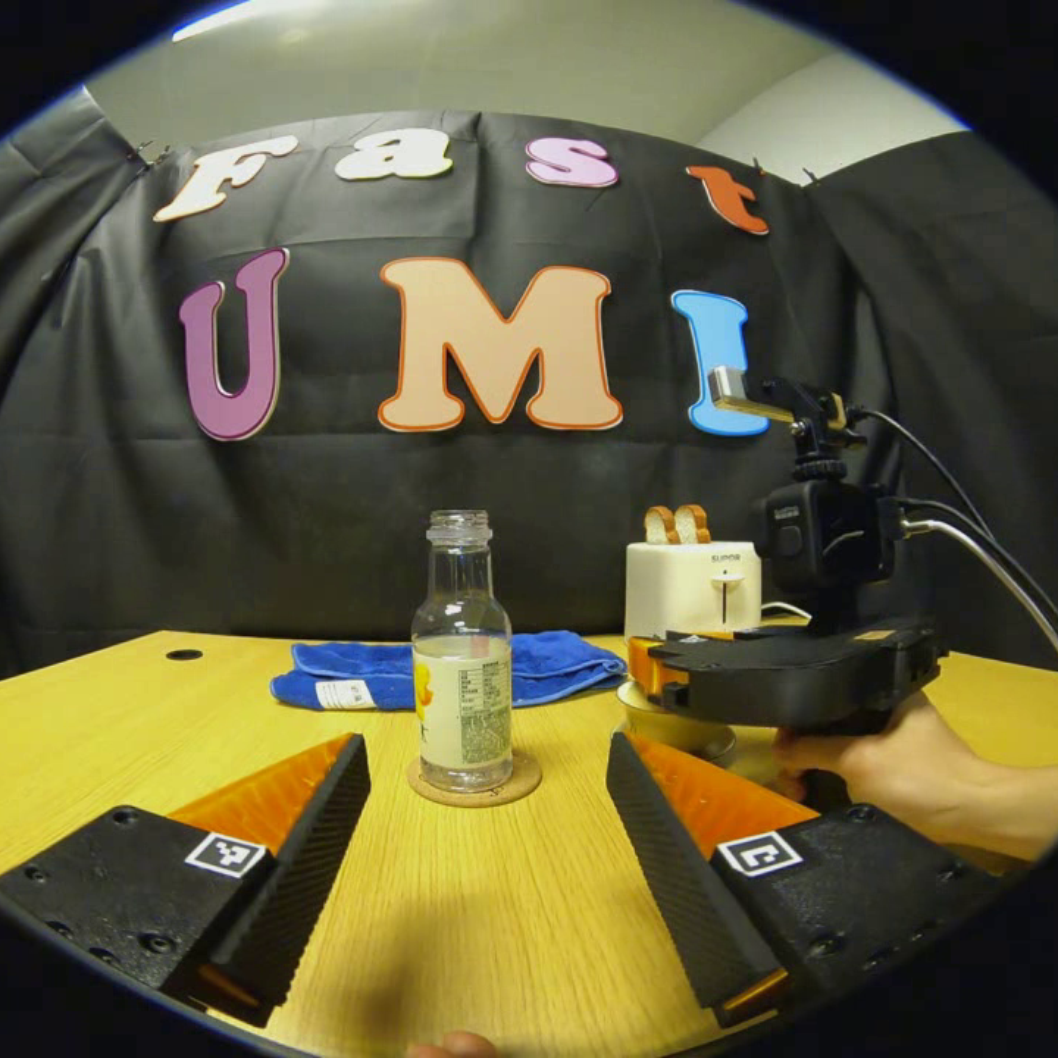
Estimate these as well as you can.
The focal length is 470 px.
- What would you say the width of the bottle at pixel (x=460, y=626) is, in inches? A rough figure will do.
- Somewhere near 2 inches.
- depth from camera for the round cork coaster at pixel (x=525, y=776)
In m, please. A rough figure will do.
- 0.28 meters, roughly.
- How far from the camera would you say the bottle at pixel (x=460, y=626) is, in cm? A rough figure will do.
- Estimated at 26 centimeters.
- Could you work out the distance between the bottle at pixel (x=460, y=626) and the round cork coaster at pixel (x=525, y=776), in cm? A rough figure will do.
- Just about 13 centimeters.
